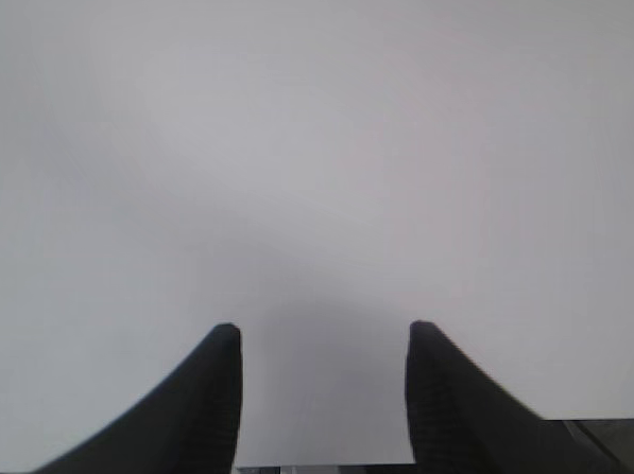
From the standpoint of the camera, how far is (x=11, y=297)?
0.891ft

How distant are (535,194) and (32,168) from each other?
270 mm

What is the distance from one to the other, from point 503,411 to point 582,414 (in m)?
0.268

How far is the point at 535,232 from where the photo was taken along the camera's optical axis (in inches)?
11.69

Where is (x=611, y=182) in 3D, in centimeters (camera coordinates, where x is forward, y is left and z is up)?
(29.9, -16.7, 3.1)

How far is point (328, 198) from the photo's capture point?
0.284m

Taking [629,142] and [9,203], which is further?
[629,142]

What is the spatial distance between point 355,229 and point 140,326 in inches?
4.94

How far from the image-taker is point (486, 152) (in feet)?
0.953

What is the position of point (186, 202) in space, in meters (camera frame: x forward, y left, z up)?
(0.276, 0.069, 0.019)

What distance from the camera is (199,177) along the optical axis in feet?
0.905

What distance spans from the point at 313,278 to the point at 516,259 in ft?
0.378

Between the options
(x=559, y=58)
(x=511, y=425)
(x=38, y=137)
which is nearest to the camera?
(x=511, y=425)

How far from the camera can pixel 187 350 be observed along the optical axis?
282 millimetres

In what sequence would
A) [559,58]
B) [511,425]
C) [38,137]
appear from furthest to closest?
[559,58], [38,137], [511,425]

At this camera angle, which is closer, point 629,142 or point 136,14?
point 136,14

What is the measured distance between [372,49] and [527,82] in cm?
8.9

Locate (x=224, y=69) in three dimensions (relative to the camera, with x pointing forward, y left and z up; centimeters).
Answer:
(27.3, 4.9, 8.8)

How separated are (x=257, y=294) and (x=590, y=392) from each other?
0.201 meters

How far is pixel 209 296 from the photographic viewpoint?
28.1 cm

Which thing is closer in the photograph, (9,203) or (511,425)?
(511,425)

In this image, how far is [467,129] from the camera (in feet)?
0.947

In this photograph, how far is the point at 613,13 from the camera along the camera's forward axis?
292mm
